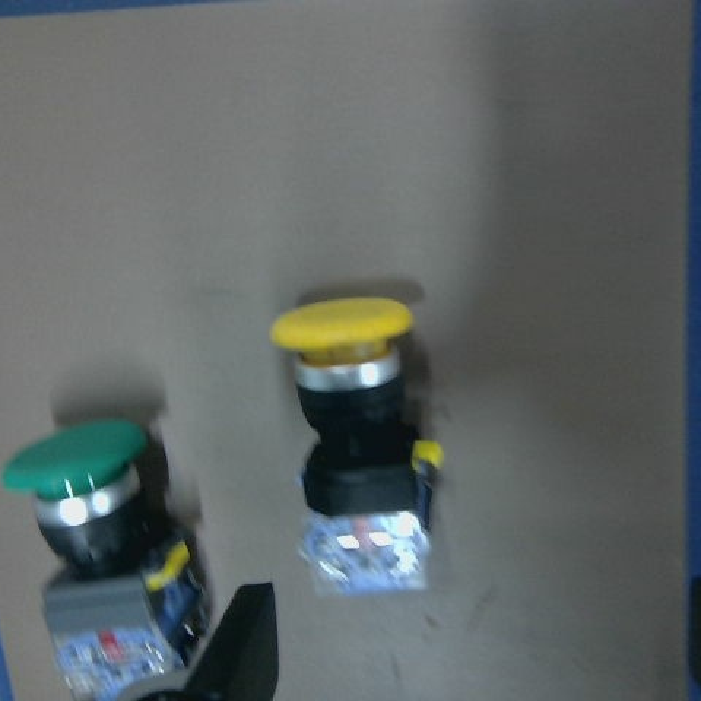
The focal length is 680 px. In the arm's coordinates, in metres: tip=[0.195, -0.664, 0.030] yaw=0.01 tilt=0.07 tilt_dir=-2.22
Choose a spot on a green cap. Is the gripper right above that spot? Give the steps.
Green cap: pixel (88, 456)
Where the gripper would land: (472, 519)
Offset right in the image ≈ -0.109 m
Offset up in the image ≈ 0.025 m
Image right, in the arm's axes = (cos(yaw), sin(yaw)) = (cos(0.01), sin(0.01)) = (1.000, 0.010)
Image up, in the arm's axes = (-sin(yaw), cos(yaw)) = (-0.010, 1.000)
Move = offset right × image right + offset up × image up = -0.109 × (1.000, 0.010) + 0.025 × (-0.010, 1.000) = (-0.109, 0.024) m
New position = tip + move = (0.195, -0.664) + (-0.109, 0.024) = (0.086, -0.640) m
Distance to move = √((-0.109)² + 0.024²) = 0.112 m
Lined up (within 0.02 m)? 0.112 ≥ 0.02, so no
